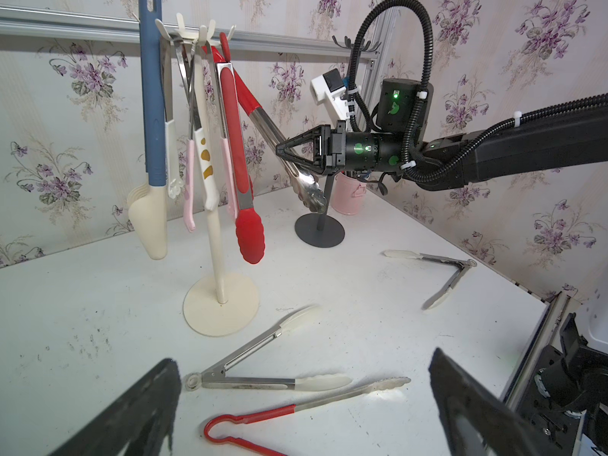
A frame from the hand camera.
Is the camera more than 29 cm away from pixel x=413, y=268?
Yes.
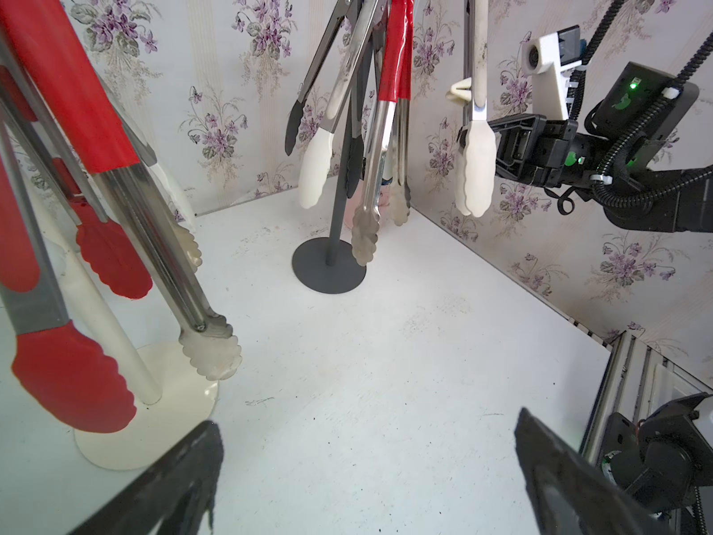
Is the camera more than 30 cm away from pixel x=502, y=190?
Yes.
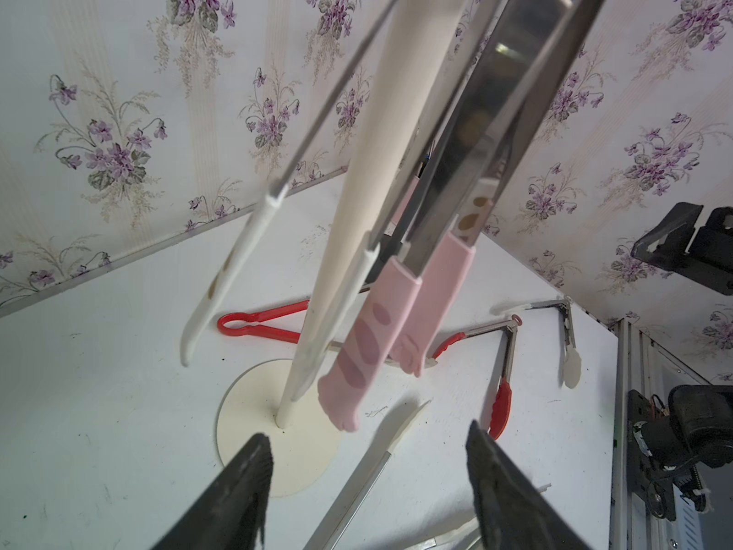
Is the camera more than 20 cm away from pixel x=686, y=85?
Yes.
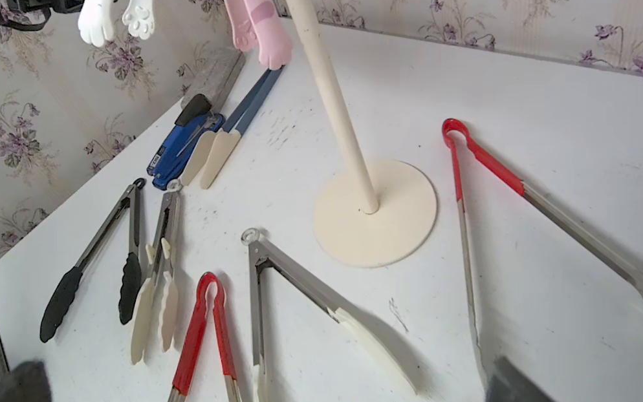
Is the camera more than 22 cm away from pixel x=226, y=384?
Yes.
